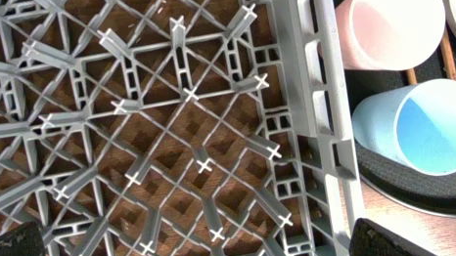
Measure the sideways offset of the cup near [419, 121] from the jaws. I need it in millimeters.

right: 208

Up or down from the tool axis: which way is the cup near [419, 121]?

down

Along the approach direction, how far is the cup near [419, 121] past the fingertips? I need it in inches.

7.8

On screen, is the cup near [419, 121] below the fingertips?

no

